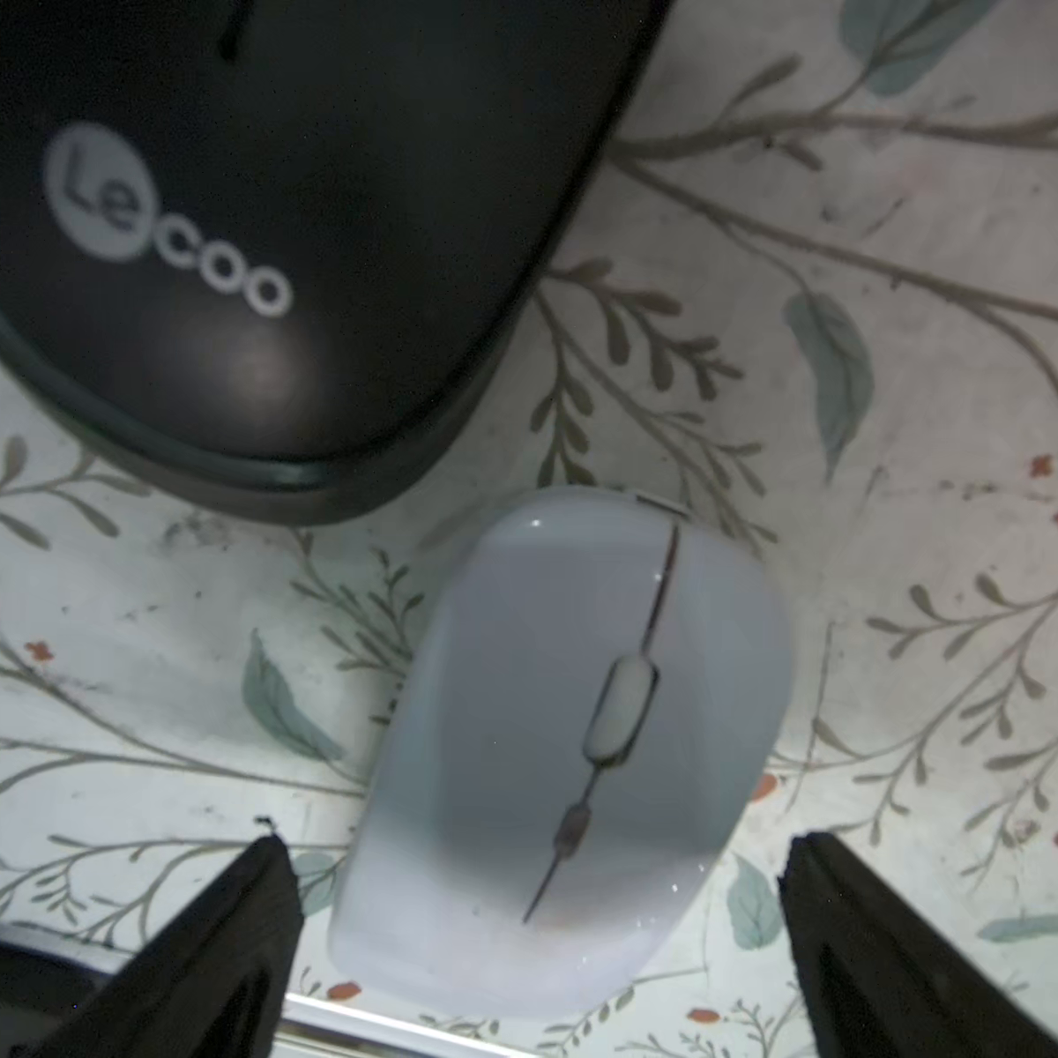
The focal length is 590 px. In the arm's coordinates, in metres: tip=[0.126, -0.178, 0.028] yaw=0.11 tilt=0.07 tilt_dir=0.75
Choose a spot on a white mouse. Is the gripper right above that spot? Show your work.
White mouse: at (569, 750)
Where the gripper would land: (534, 864)
Error right in the picture ≈ 0.005 m
Error up in the picture ≈ 0.027 m
Picture right, in the arm's axes = (cos(yaw), sin(yaw)) = (cos(0.11), sin(0.11)) = (0.994, 0.110)
Picture up, in the arm's axes = (-sin(yaw), cos(yaw)) = (-0.110, 0.994)
Move = error right × picture right + error up × picture up = 0.005 × (0.994, 0.110) + 0.027 × (-0.110, 0.994) = (0.002, 0.027) m
Target = tip + move = (0.126, -0.178) + (0.002, 0.027) = (0.128, -0.151) m
Length of the move = √(0.002² + 0.027²) = 0.027 m
Lined up (within 0.02 m)? 0.027 ≥ 0.02, so no
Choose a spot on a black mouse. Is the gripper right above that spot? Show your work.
Black mouse: at (239, 228)
Where the gripper would land: (534, 864)
Error right in the picture ≈ -0.025 m
Error up in the picture ≈ 0.086 m
Picture right, in the arm's axes = (cos(yaw), sin(yaw)) = (cos(0.11), sin(0.11)) = (0.994, 0.110)
Picture up, in the arm's axes = (-sin(yaw), cos(yaw)) = (-0.110, 0.994)
Move = error right × picture right + error up × picture up = -0.025 × (0.994, 0.110) + 0.086 × (-0.110, 0.994) = (-0.034, 0.083) m
Target = tip + move = (0.126, -0.178) + (-0.034, 0.083) = (0.092, -0.095) m
Length of the move = √((-0.034)² + 0.083²) = 0.090 m
Lined up (within 0.02 m)? 0.090 ≥ 0.02, so no
